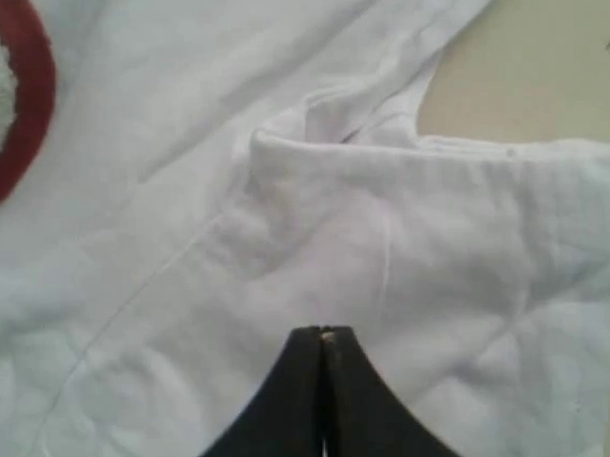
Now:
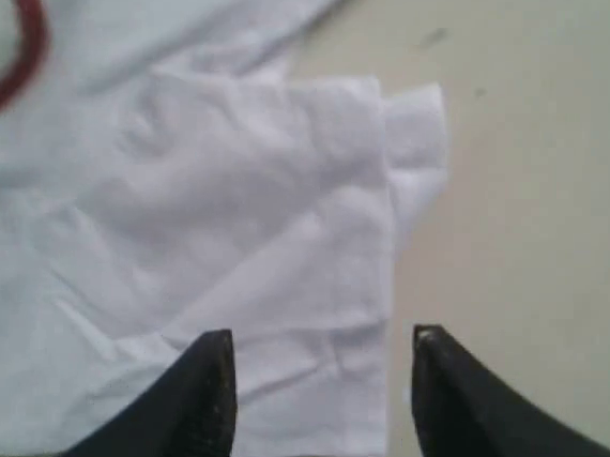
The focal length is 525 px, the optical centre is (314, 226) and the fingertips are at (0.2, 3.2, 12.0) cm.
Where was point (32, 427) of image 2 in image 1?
out of view
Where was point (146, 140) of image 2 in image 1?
[256, 246]
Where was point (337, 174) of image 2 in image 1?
[553, 285]
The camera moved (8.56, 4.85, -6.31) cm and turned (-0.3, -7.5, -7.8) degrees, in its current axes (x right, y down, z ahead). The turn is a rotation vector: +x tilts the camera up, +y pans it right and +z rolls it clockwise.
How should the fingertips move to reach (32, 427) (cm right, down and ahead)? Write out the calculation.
Match in image 1: out of view, so can't triangulate
Estimated depth ~ 25.0 cm
Right of the camera ~ -13.2 cm
Down from the camera ~ 9.4 cm
Offset = (right, down, depth) - fingertips = (-13.2, 9.4, 25.0) - (0.2, 3.2, 12.0) = (-13.4, 6.2, 13.0) cm
Between the fingers? no
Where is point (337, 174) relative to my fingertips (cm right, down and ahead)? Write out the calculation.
Match in image 1: (553, 285)
Lens distortion: small
With the camera's turn undone = (553, 285) rotated by (0.3, 7.5, 7.8) degrees = (630, 325)
Shift in x = 630 - 337 = 293 px
Pixels from centre = 630 - 314 = 316 px
Depth = (focal length * move right - pixels from centre * move ahead) / shift = (525 * 8.56 - 316 * (-6.31)) / 293 = (4494 - (-1993.96)) / 293 = 6487.96 / 293 = 22.1 cm
Right of the camera = (x - centre x) * depth / focal length = (337 - 314) * 22.1 / 525 = 1.0 cm
Down from the camera = (y - centre y) * depth / focal length = (174 - 226) * 22.1 / 525 = -2.2 cm
Offset = (right, down, depth) - fingertips = (1.0, -2.2, 22.1) - (0.2, 3.2, 12.0) = (0.8, -5.4, 10.1) cm
Between the fingers? no
